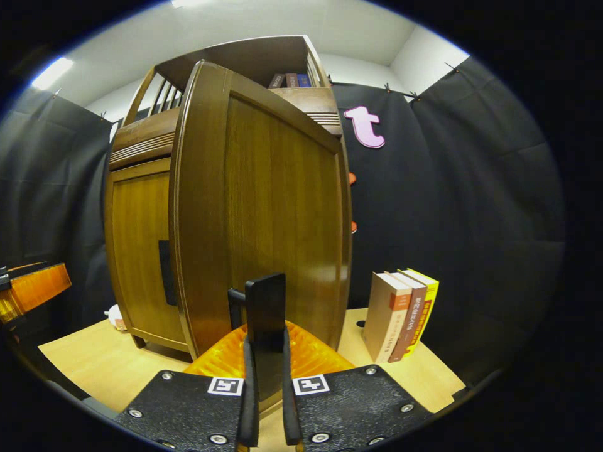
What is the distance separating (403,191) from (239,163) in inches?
34.39

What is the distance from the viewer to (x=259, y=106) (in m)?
0.143

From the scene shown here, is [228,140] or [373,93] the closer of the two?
[228,140]

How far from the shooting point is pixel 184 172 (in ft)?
0.305

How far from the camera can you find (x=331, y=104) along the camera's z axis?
0.245 meters

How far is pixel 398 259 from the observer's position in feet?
2.730

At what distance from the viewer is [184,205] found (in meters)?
0.094

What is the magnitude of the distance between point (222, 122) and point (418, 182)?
963 mm

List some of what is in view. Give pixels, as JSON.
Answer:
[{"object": "wooden table", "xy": [100, 364]}]

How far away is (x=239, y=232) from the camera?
13.2 cm

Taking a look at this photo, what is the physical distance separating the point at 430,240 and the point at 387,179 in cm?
39.6

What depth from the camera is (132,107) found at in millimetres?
228

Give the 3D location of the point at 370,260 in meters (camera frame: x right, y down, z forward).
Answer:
(0.300, 0.164, 0.818)

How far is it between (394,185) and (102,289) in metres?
1.591

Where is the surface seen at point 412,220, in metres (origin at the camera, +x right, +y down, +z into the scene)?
(0.522, -0.031, 0.832)

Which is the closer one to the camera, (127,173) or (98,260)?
(127,173)

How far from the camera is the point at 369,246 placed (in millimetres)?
814

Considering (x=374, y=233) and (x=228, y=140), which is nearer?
(x=228, y=140)
